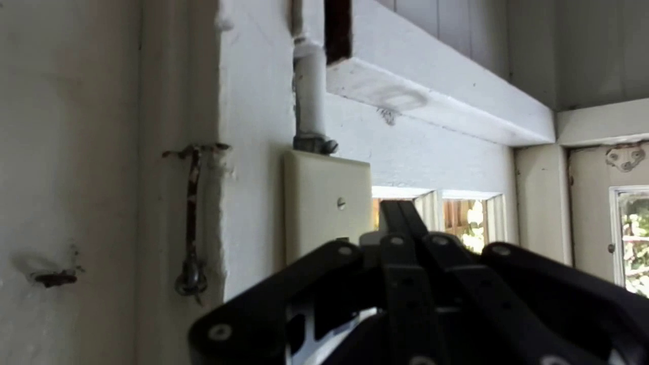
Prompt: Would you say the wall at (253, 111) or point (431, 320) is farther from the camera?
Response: The wall at (253, 111)

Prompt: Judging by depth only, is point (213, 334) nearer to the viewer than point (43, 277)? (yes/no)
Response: Yes

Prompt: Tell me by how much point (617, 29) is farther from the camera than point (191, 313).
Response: 33.5 cm

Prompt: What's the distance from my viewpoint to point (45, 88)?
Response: 16.7 cm

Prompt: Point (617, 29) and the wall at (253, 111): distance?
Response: 56.3 cm

